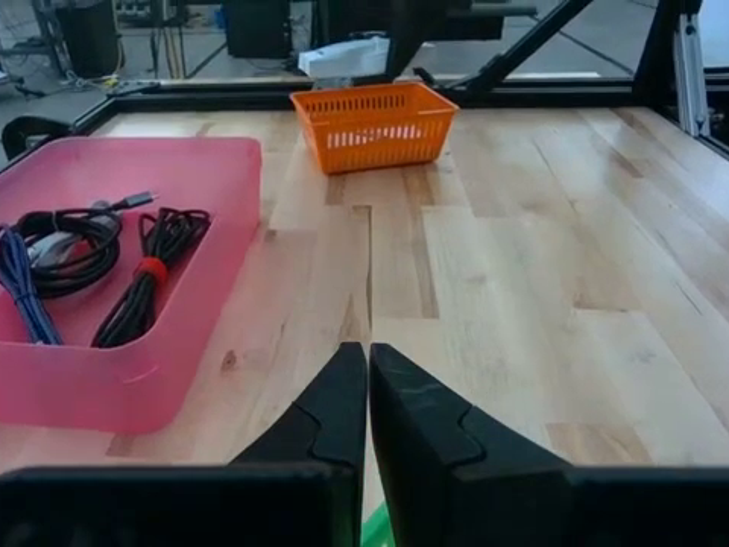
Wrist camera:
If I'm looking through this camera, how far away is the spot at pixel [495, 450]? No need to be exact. 6 cm, roughly.
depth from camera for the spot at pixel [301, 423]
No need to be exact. 7 cm, roughly.
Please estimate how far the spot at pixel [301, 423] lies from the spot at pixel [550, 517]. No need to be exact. The distance is about 4 cm.
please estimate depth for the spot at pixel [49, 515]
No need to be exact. Roughly 3 cm from the viewpoint.
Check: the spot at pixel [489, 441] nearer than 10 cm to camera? yes
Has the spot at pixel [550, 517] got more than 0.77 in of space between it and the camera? yes
